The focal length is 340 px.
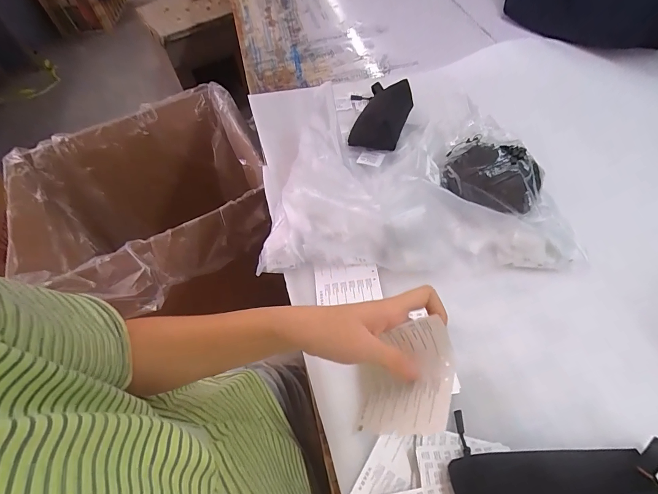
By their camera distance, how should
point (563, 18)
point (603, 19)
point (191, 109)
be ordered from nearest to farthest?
point (603, 19), point (563, 18), point (191, 109)

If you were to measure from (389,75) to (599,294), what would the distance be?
61.1cm

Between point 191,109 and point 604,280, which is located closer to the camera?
point 604,280

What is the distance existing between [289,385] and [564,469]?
1.057 ft

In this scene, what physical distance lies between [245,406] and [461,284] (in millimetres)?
320

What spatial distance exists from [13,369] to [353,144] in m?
0.53

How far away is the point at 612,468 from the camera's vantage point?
0.33m

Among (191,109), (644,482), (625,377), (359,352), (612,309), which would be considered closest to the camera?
(359,352)

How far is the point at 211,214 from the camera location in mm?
780

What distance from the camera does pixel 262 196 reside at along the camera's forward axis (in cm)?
82.6

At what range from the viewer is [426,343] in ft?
0.94

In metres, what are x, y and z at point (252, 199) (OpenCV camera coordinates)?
(-0.183, -0.114, 0.824)

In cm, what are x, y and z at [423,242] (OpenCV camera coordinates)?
(13.0, -0.6, 47.4)

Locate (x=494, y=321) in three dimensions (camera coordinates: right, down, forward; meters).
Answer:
(0.218, 0.098, 0.454)

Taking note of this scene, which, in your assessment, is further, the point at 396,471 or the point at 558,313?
the point at 558,313

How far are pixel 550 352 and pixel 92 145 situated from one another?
1.22 metres

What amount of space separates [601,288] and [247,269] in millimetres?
728

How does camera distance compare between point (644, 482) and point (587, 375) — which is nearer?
point (644, 482)

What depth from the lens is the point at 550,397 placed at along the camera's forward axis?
0.40 m

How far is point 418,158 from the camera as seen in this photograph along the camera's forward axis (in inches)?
20.99

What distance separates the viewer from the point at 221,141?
110.3cm

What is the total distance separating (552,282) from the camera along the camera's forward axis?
1.536 ft

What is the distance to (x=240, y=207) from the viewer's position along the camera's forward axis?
828 millimetres
